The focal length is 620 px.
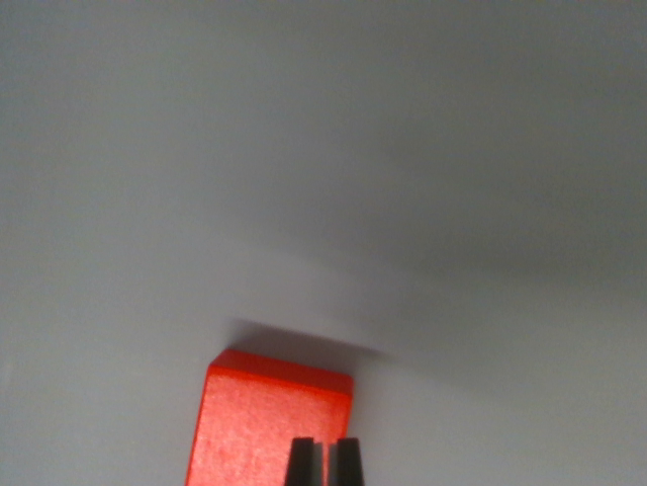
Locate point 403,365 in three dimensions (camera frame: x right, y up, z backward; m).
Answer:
(0.025, -0.038, -0.203)

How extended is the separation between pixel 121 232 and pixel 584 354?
0.511 feet

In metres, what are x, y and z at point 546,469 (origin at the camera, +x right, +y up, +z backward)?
(0.071, -0.071, -0.202)

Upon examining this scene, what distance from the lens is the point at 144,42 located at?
0.201m

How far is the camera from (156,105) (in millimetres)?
202

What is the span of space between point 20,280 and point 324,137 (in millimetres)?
113

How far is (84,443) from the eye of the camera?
0.695 ft

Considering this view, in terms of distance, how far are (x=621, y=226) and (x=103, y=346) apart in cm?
17.3

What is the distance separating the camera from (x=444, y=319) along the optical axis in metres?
0.201

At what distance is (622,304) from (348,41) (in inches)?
4.73

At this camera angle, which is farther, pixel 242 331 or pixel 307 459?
pixel 242 331

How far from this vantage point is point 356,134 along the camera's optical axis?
0.199 metres

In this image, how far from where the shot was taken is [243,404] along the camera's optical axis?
0.186m

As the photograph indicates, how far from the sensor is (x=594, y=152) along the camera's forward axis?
19.5cm

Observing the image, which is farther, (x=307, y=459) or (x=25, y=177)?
(x=25, y=177)

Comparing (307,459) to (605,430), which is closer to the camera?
(307,459)

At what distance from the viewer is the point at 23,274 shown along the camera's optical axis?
0.686 feet

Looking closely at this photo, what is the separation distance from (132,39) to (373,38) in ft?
0.254

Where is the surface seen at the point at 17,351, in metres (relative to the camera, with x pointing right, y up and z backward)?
(-0.105, -0.035, -0.211)

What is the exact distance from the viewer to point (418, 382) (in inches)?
8.00

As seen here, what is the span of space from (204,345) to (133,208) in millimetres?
51
